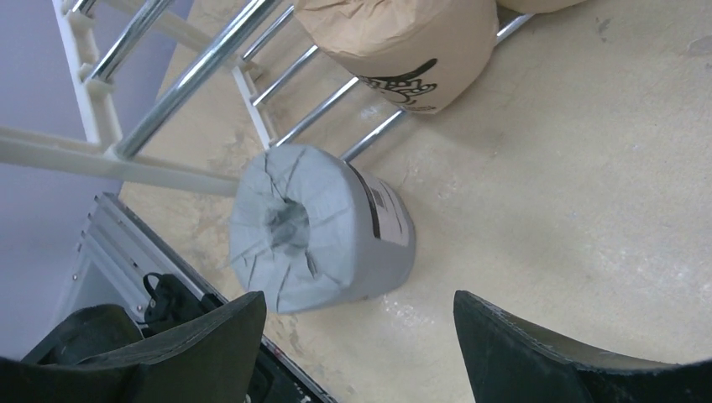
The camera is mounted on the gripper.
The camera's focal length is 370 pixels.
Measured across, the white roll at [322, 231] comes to 13.1 centimetres.
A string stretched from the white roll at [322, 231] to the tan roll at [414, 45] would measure 11.6 centimetres.
